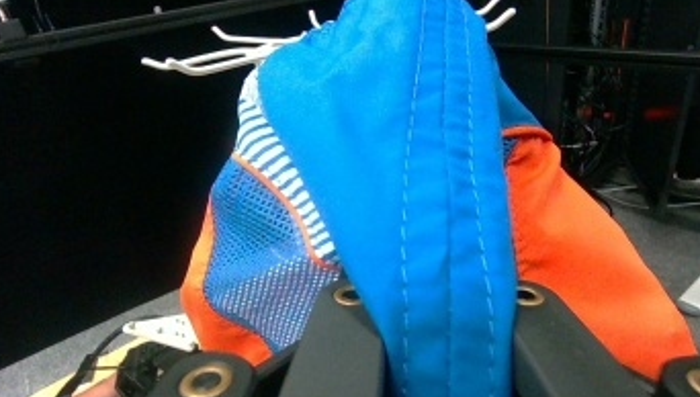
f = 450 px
Point x=203, y=3 or point x=494, y=299: which one is nearer the camera?
1: point x=203, y=3 2: point x=494, y=299
2
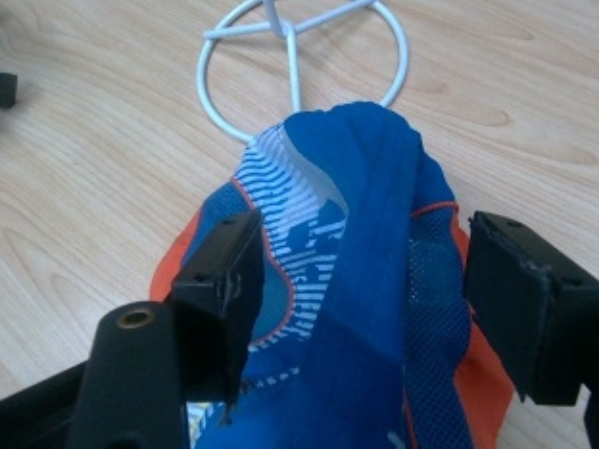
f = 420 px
Point x=517, y=378 or point x=365, y=258: which one is nearer the camera?
1: point x=365, y=258 2: point x=517, y=378
2
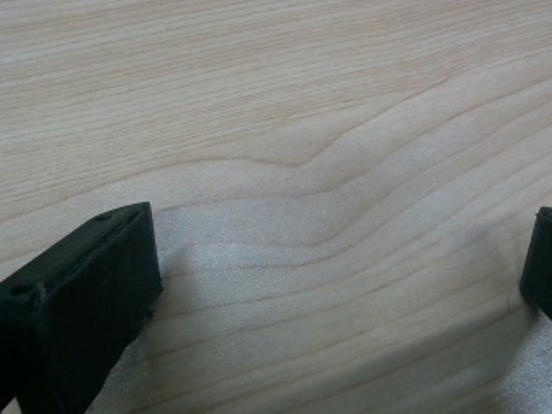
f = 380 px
Point x=385, y=245 or point x=326, y=21: which one is nearer the camera?
1: point x=326, y=21 2: point x=385, y=245
2
